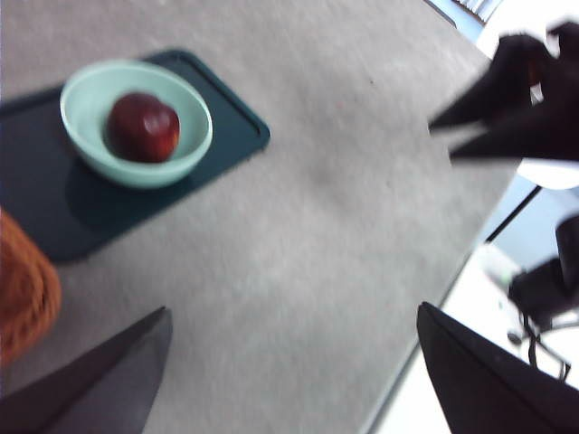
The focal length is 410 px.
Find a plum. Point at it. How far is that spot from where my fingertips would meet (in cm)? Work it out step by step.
Where the fingertips would meet: at (299, 316), depth ≈ 12.3 cm
Plum: at (144, 127), depth ≈ 35.1 cm
Forward = object depth - fingertip depth = 35.1 - 12.3 = 22.8 cm
Right of the fingertips ≈ -13.1 cm
Down from the fingertips ≈ -10.7 cm
Total distance = sqrt(forward^2 + right^2 + down^2) = sqrt(22.8^2 + (-13.1)^2 + (-10.7)^2) = 28.4 cm
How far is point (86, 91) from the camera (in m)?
0.362
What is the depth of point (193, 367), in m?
0.317
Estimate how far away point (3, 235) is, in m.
0.255
